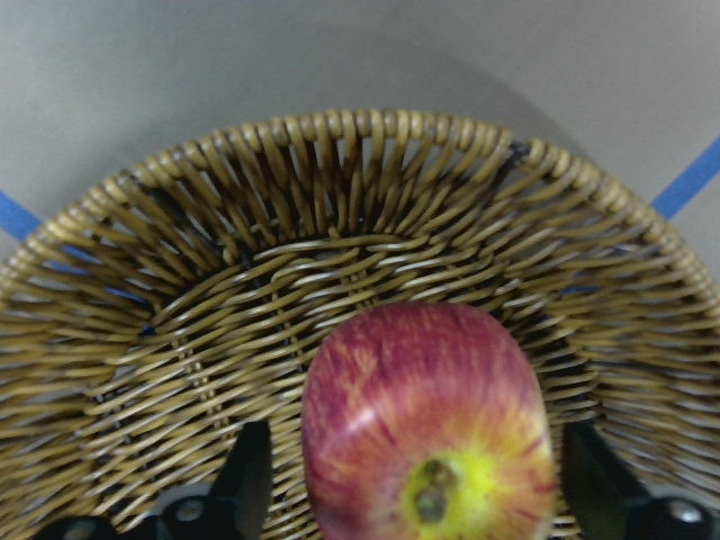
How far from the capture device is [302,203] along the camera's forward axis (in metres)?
0.168

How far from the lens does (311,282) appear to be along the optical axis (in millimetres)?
183

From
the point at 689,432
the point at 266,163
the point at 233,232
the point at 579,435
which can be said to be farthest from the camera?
the point at 689,432

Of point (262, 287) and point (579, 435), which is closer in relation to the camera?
point (579, 435)

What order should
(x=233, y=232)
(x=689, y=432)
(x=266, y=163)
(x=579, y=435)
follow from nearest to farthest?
(x=579, y=435) < (x=266, y=163) < (x=233, y=232) < (x=689, y=432)

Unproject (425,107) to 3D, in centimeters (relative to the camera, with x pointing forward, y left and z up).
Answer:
(17.3, -1.8, 5.4)

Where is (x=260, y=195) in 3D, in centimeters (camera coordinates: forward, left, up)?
(16.5, 3.4, 2.4)

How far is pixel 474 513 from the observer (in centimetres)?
13.1

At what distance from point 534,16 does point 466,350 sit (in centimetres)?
11.0

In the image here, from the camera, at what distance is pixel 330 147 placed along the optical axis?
0.151 m

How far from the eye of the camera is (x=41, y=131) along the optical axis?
163mm

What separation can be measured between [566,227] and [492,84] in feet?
0.174

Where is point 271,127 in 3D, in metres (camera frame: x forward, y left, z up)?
(0.144, 0.027, 0.039)

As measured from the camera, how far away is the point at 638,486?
0.110 metres

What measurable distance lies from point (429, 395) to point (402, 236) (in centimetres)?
6.6

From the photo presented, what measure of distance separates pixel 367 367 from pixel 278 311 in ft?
0.186

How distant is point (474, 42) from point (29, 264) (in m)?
0.149

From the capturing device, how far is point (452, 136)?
0.481ft

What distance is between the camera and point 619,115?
17.8cm

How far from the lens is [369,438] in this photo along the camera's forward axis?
13.2 centimetres

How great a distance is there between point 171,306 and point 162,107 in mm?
66

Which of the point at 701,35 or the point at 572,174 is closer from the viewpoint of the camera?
the point at 572,174

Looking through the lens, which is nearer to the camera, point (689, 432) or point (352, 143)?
point (352, 143)
